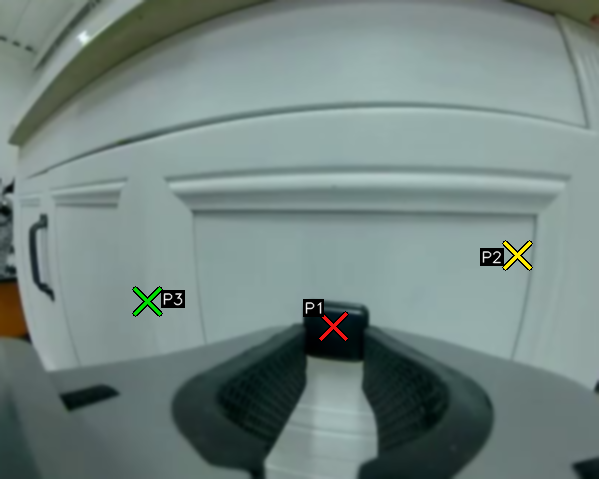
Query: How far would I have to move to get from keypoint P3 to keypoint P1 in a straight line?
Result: approximately 155 mm
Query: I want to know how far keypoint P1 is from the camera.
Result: approximately 106 mm
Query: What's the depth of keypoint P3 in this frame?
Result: approximately 169 mm
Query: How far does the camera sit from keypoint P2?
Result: approximately 79 mm
